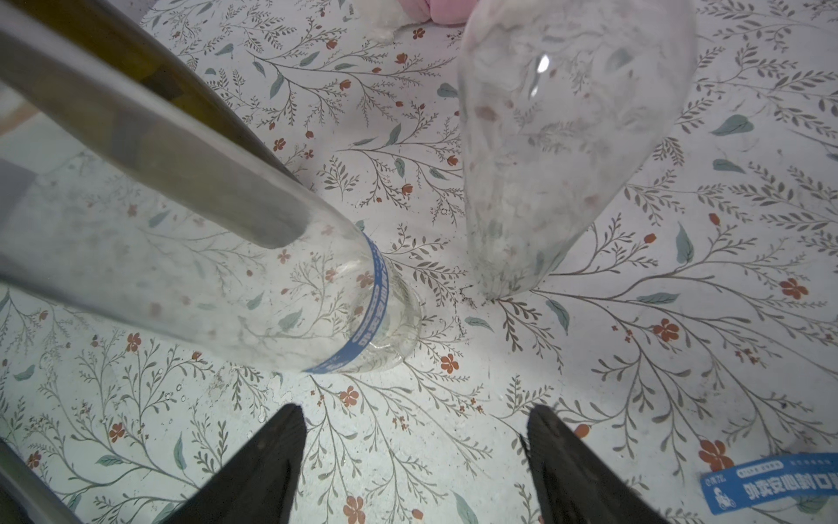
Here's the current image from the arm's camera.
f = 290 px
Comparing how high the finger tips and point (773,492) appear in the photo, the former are higher.
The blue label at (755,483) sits 0.19 meters from the camera.
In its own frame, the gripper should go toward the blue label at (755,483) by 0.22 meters to the right and 0.12 meters down.
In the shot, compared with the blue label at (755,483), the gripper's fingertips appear higher.
